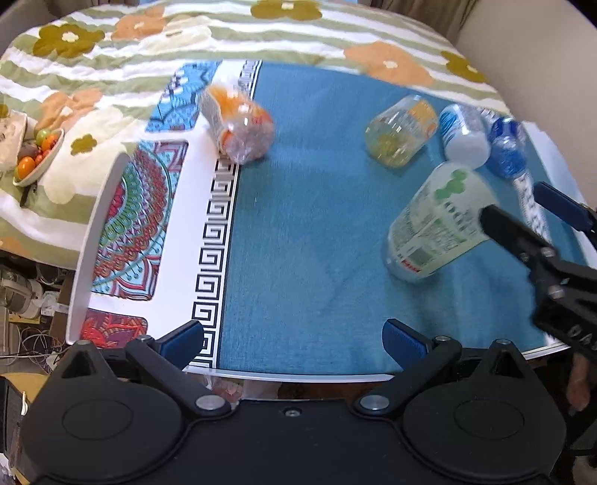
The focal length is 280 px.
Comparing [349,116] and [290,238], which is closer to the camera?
[290,238]

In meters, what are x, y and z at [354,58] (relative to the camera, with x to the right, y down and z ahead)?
(0.185, -0.607, 0.667)

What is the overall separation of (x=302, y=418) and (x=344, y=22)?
1.141 metres

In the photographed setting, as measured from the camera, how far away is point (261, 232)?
26.1cm

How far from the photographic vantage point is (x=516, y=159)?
281 millimetres

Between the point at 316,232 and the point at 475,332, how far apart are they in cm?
20.3

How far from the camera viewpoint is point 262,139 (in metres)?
0.259

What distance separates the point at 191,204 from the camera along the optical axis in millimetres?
263

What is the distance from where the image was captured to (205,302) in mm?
234

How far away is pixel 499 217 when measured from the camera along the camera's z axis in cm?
11.9

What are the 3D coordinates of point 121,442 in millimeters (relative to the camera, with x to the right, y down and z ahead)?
(-36, 38, 40)

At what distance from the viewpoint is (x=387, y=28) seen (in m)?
0.764

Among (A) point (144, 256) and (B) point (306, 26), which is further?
(B) point (306, 26)

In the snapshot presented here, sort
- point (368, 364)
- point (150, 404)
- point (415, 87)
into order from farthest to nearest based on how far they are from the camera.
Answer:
point (415, 87)
point (368, 364)
point (150, 404)

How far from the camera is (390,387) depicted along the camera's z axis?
0.067 m

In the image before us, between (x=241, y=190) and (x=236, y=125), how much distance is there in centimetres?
6.6

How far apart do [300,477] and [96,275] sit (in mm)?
257

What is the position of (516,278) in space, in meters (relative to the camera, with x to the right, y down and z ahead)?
(0.286, 0.024, 0.272)

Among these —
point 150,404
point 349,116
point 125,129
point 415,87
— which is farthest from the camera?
point 415,87

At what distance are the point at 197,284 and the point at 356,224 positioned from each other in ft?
0.535

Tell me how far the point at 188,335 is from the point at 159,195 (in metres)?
0.197

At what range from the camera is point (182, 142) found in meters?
0.288

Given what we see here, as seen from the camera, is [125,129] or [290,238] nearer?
[290,238]
